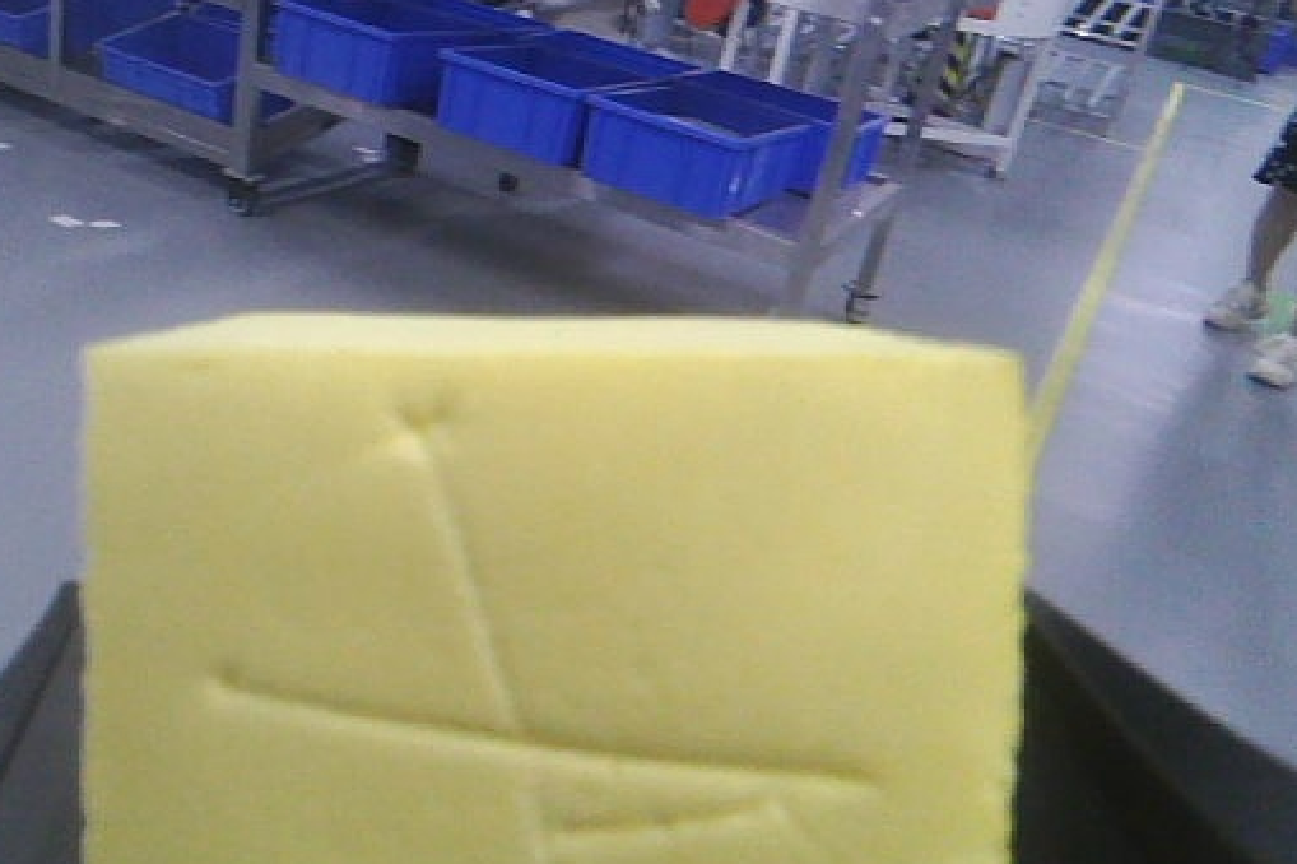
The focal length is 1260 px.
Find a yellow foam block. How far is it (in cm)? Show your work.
Position in the image: (556, 592)
Edge pixels: (87, 642), (1020, 650)
Span in pixels = sqrt((1020 - 87)**2 + (650 - 642)**2) = 933 px
True span ~ 6.0 cm
Depth = focal length * true span / span in pixels = 1260 * 6.0 / 933 = 8.1 cm
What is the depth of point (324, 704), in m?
0.08
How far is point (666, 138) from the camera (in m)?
2.40
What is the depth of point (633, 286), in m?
3.00
